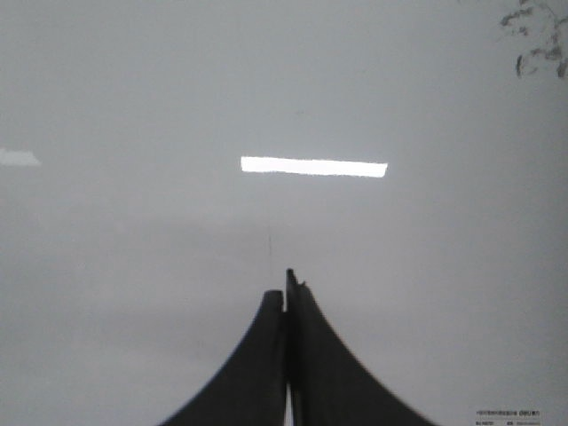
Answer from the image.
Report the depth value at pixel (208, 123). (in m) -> ~0.32 metres
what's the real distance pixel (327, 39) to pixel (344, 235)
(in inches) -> ~6 inches
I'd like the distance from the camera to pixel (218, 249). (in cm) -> ~32 centimetres
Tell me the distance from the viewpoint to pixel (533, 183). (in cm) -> ~31 centimetres
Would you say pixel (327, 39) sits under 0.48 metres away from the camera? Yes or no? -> yes
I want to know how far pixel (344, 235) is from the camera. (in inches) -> ~12 inches
